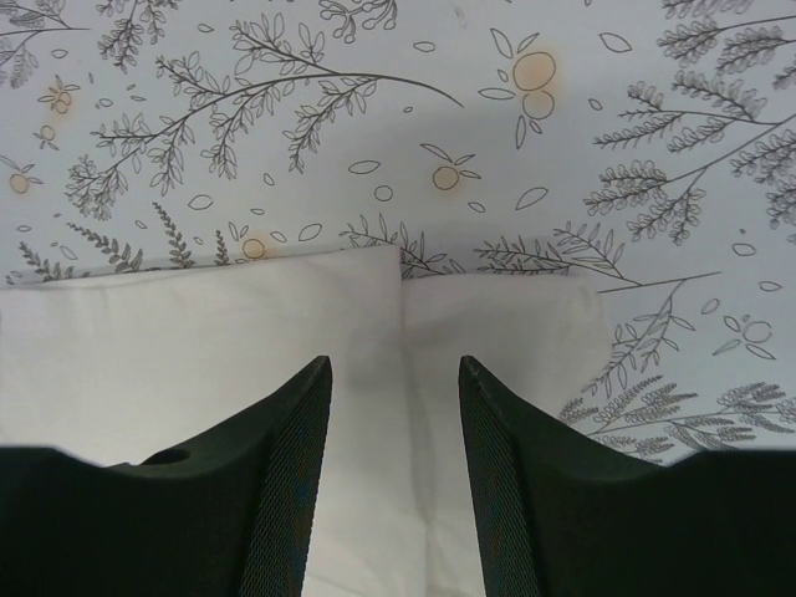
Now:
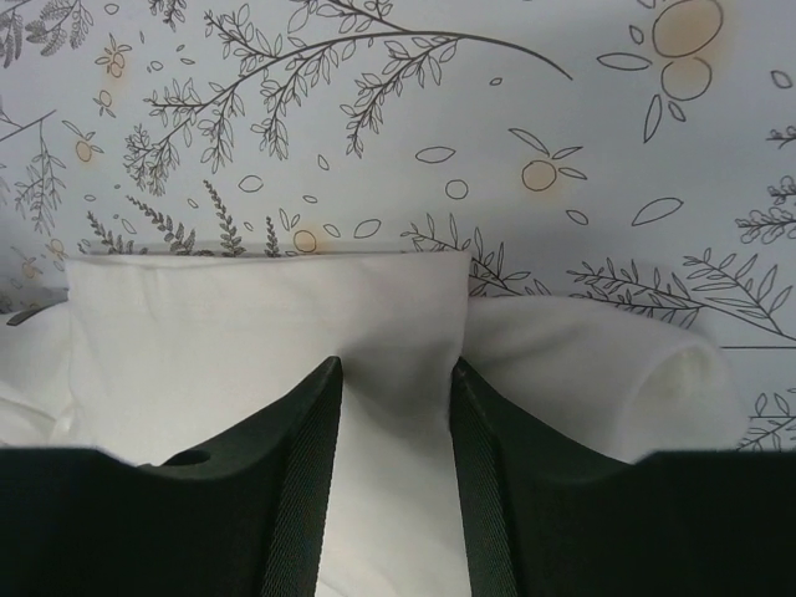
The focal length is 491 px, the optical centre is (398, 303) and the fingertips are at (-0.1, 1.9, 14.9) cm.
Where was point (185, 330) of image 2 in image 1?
[137, 342]
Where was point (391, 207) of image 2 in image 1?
[329, 212]
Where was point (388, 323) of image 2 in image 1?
[337, 311]
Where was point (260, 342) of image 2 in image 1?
[216, 342]
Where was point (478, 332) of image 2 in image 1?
[414, 308]
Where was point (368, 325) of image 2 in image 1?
[320, 314]
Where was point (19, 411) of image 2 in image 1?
out of view
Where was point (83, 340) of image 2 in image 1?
[19, 366]
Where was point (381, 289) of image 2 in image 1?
[328, 282]
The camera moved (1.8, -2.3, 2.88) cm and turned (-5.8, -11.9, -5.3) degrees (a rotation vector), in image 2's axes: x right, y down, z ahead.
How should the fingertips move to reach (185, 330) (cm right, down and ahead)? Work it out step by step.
Match in image 1: (137, 342)
Lens distortion: small
Corrected for the turn = (137, 342) rotated by (5.8, 11.9, 5.3) degrees = (256, 273)
Disparity in x = 256 - 185 = 71 px
Pixels from centre = 256 - 398 = -142 px
Depth = (focal length * move right - pixels from centre * move ahead) / disparity = (491 * 1.8 - (-142) * 2.88) / 71 = (883.8 - (-408.96)) / 71 = 1292.76 / 71 = 18.2 cm
Right of the camera = (x - centre x) * depth / focal length = (185 - 398) * 18.2 / 491 = -7.9 cm
Down from the camera = (y - centre y) * depth / focal length = (330 - 303) * 18.2 / 491 = 1.0 cm
From the fingertips = (right, down, depth) - fingertips = (-7.9, 1.0, 18.2) - (-0.1, 1.9, 14.9) = (-7.8, -0.9, 3.3) cm
Between the fingers? no
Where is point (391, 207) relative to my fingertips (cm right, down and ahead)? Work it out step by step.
Match in image 1: (329, 212)
Lens distortion: small
Corrected for the turn = (329, 212) rotated by (5.8, 11.9, 5.3) degrees = (442, 159)
Disparity in x = 442 - 391 = 51 px
Pixels from centre = 442 - 398 = 44 px
Depth = (focal length * move right - pixels from centre * move ahead) / disparity = (491 * 1.8 - 44 * 2.88) / 51 = (883.8 - 126.72) / 51 = 757.08 / 51 = 14.8 cm
Right of the camera = (x - centre x) * depth / focal length = (391 - 398) * 14.8 / 491 = -0.2 cm
Down from the camera = (y - centre y) * depth / focal length = (207 - 303) * 14.8 / 491 = -2.9 cm
From the fingertips = (right, down, depth) - fingertips = (-0.2, -2.9, 14.8) - (-0.1, 1.9, 14.9) = (-0.1, -4.8, -0.1) cm
Between the fingers? no
